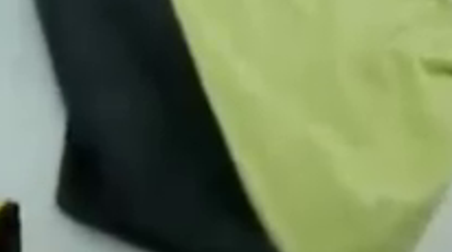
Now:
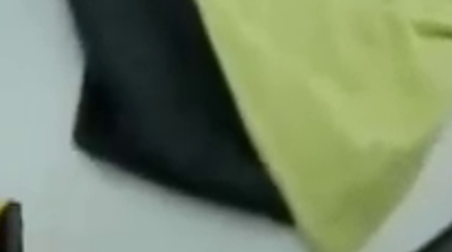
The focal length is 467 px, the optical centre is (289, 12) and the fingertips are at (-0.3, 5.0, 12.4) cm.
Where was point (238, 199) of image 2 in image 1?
out of view
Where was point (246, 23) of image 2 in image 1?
[242, 64]
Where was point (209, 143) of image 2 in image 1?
[202, 205]
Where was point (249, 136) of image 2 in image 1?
[246, 195]
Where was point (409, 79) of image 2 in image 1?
[417, 124]
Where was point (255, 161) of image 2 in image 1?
[253, 222]
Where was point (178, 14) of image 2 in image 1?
[167, 56]
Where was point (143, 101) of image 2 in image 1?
[130, 158]
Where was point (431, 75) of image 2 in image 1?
[440, 117]
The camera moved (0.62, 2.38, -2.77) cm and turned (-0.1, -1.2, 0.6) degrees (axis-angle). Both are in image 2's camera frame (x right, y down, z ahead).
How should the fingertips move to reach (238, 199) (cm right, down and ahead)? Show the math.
Same point in image 1: out of view, so can't triangulate
Estimated depth ≈ 22.8 cm
Right of the camera ≈ -2.6 cm
Down from the camera ≈ 9.8 cm
From the fingertips = (right, down, depth) - fingertips = (-2.6, 9.8, 22.8) - (-0.3, 5.0, 12.4) = (-2.3, 4.8, 10.4) cm
Between the fingers? no
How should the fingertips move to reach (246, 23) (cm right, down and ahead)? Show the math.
Same point in image 1: (242, 64)
Lens distortion: small
Without the rotation = (242, 64) rotated by (0.1, 1.2, -0.6) degrees = (252, 64)
Parallax in y = 64 - 23 = 41 px
Pixels from centre = 64 - 12 = 52 px
Depth = (focal length * move down - pixels from centre * move ahead) / parallax = (467 * 2.38 - 52 * (-2.77)) / 41 = (1111.46 - (-144.04)) / 41 = 1255.5 / 41 = 30.6 cm
Right of the camera = (x - centre x) * depth / focal length = (246 - 289) * 30.6 / 467 = -2.8 cm
Down from the camera = (y - centre y) * depth / focal length = (23 - 12) * 30.6 / 467 = 0.7 cm
From the fingertips = (right, down, depth) - fingertips = (-2.8, 0.7, 30.6) - (-0.3, 5.0, 12.4) = (-2.5, -4.3, 18.2) cm
Between the fingers? no
